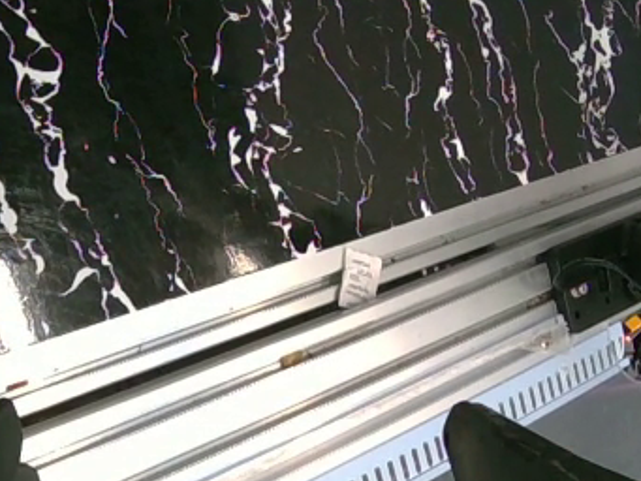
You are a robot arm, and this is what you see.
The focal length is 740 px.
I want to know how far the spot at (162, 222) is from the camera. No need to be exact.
40 centimeters
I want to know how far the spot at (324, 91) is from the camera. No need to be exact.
48 centimeters
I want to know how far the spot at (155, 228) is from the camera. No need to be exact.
40 centimeters
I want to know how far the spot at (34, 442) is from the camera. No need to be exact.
35 centimeters
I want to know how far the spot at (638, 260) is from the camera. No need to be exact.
61 centimeters
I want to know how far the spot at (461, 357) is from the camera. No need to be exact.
52 centimeters
